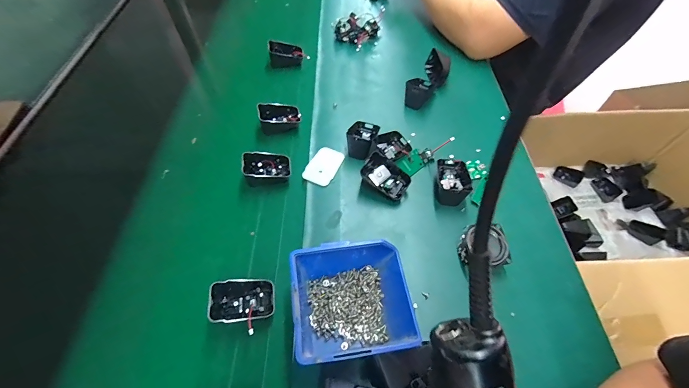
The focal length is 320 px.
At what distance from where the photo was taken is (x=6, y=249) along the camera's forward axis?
54.9cm

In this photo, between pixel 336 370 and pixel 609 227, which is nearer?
pixel 336 370

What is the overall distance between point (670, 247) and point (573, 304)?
0.67m

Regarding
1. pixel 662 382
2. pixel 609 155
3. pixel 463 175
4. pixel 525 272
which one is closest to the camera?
pixel 662 382

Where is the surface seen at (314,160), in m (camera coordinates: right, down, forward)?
(-0.046, -0.052, 0.491)

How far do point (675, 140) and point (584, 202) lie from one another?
238 mm

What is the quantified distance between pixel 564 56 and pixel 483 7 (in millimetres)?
298

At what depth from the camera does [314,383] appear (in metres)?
0.33

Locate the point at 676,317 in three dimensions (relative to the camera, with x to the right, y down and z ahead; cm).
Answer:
(51.7, 19.2, 49.0)

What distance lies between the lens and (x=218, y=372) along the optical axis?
0.34 m

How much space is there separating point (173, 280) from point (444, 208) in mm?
384

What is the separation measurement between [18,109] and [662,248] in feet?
4.72

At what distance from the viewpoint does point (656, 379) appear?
269mm

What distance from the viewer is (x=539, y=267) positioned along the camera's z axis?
0.40 metres

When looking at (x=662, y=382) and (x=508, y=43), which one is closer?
(x=662, y=382)

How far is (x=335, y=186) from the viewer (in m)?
0.47

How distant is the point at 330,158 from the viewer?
493mm

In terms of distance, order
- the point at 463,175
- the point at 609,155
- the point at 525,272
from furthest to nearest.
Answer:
1. the point at 609,155
2. the point at 463,175
3. the point at 525,272

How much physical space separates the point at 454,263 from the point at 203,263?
0.34 m

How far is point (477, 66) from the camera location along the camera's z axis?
0.62 m

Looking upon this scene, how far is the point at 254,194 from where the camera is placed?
47.6cm

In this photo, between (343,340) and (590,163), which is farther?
(590,163)

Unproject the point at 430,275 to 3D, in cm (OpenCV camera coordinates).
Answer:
(10.6, 10.0, 38.9)
